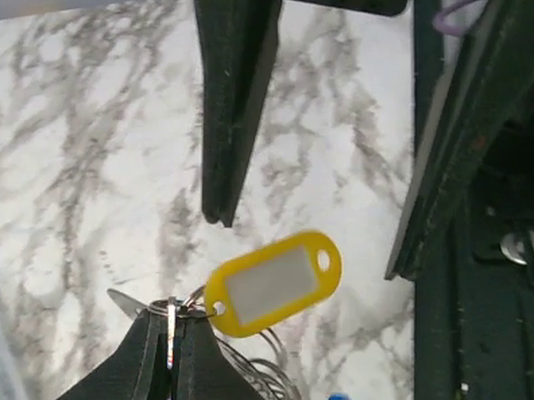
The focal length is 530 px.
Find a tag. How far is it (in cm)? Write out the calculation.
Position in the image: (266, 286)
Endpoints: (260, 250), (287, 317)
Size in pixels = √((287 − 260)² + (317 − 250)²) = 72 px
Real size ≈ 2.1 cm
Distance = focal length × real size ÷ size in pixels = 530 × 2.1 ÷ 72 = 15.5 cm
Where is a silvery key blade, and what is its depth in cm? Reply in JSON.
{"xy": [124, 302], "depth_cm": 45.4}
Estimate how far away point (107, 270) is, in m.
0.488
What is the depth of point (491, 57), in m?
0.107
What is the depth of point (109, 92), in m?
0.604
